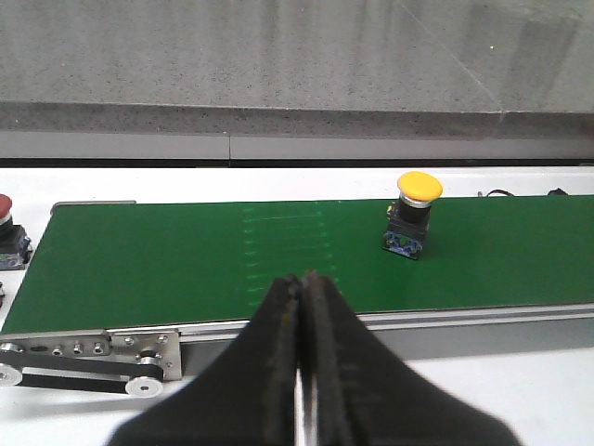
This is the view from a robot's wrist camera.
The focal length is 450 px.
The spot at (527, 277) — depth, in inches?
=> I'd estimate 16.3 inches.
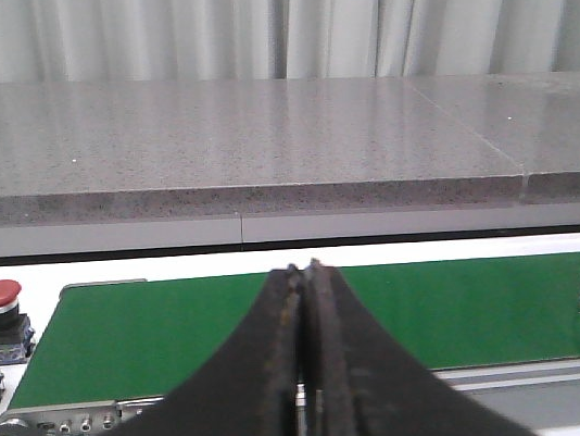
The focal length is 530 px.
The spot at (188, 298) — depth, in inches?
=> I'd estimate 19.6 inches.
